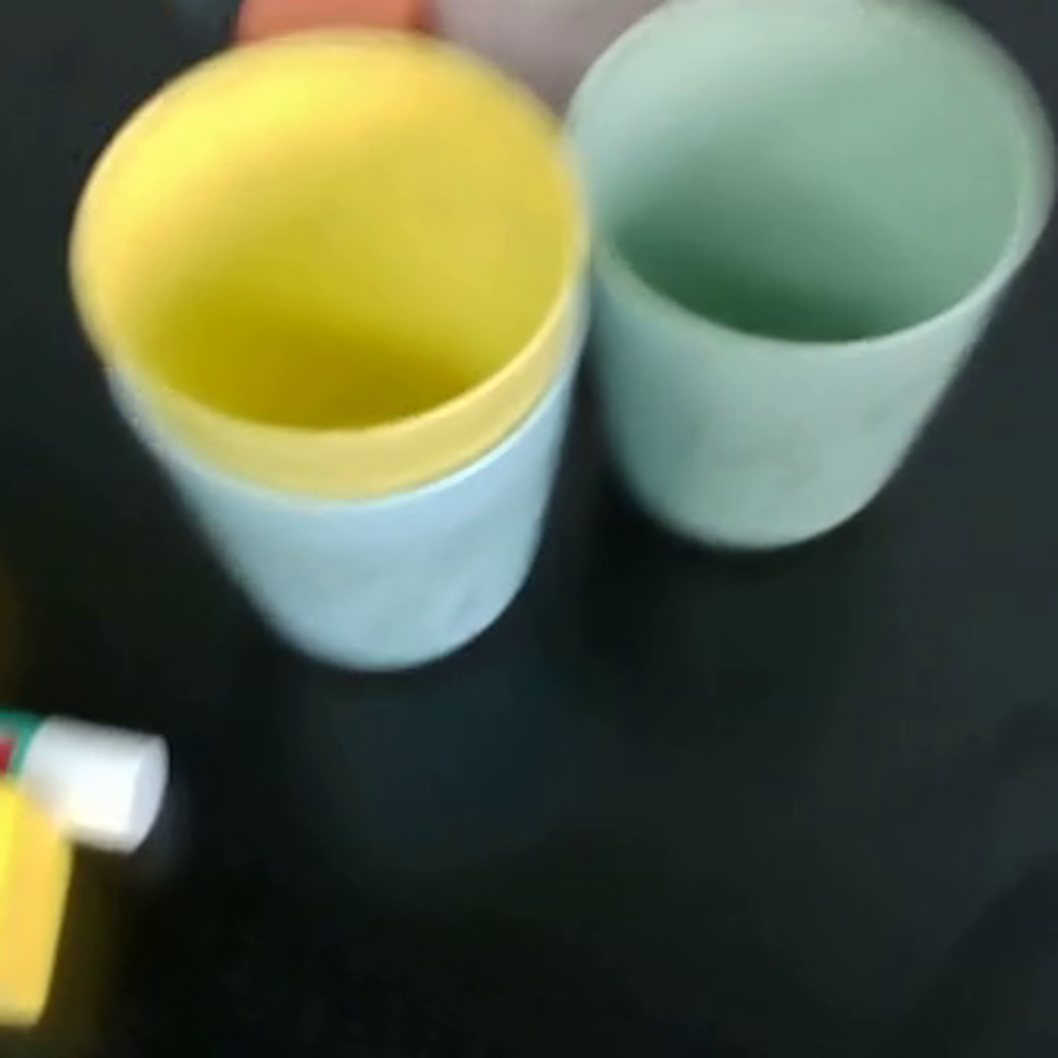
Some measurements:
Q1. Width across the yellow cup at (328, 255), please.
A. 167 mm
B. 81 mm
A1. B.

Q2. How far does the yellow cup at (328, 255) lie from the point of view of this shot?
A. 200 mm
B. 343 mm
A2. B.

